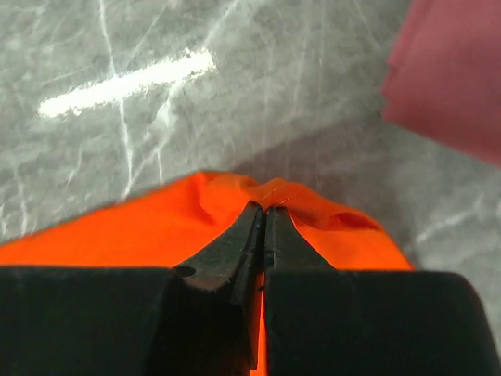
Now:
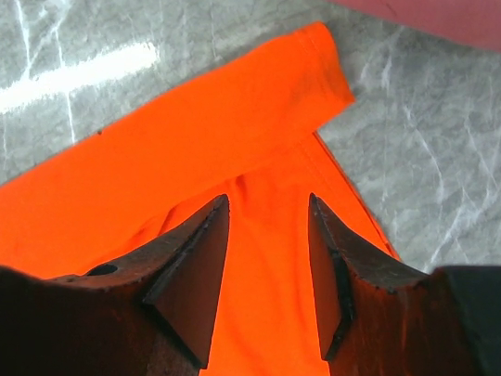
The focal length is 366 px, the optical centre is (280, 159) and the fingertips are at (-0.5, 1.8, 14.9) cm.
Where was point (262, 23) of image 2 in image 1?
[370, 151]
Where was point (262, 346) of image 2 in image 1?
out of view
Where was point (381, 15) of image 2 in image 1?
out of view
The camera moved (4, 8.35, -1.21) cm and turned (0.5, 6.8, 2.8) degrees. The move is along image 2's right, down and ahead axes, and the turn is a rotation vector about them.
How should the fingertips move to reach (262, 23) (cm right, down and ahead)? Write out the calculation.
Same point in image 1: (370, 151)
Lens distortion: small
Corrected for the turn = (370, 151) rotated by (-0.5, -6.8, -2.8) degrees = (325, 151)
Shift in y = 151 - 23 = 128 px
Pixels from centre = 151 - 159 = -8 px
Depth = (focal length · move down - pixels from centre · move ahead) / shift = (366 · 8.35 - (-8) · (-1.21)) / 128 = (3056.1 - 9.68) / 128 = 3046.42 / 128 = 23.8 cm
Right of the camera = (x - centre x) · depth / focal length = (262 - 280) · 23.8 / 366 = -1.2 cm
Down from the camera = (y - centre y) · depth / focal length = (23 - 159) · 23.8 / 366 = -8.8 cm
From the fingertips = (right, down, depth) - fingertips = (-1.2, -8.8, 23.8) - (-0.5, 1.8, 14.9) = (-0.7, -10.6, 8.9) cm
Between the fingers? no
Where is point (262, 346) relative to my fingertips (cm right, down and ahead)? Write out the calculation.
Same point in image 1: out of view, so can't triangulate
Depth ≈ 31.0 cm
Right of the camera ≈ -1.5 cm
Down from the camera ≈ 16.0 cm
From the fingertips = (right, down, depth) - fingertips = (-1.5, 16.0, 31.0) - (-0.5, 1.8, 14.9) = (-1.0, 14.2, 16.1) cm
Between the fingers? no
